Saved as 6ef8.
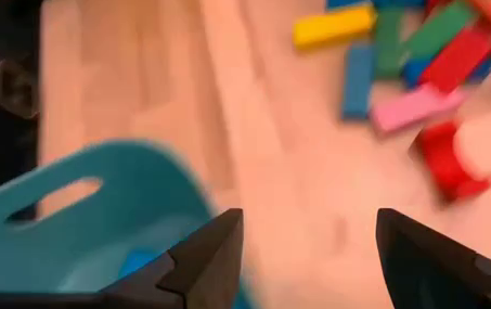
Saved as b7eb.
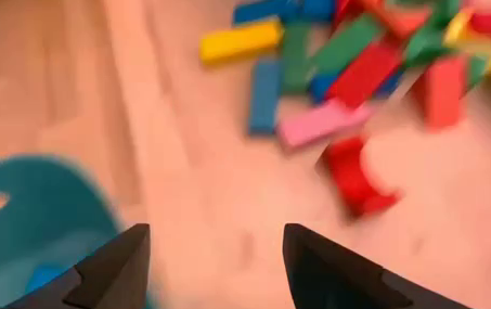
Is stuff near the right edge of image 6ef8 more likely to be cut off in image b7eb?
no
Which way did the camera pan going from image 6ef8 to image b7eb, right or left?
right
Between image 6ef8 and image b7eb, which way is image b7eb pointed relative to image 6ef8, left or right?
right
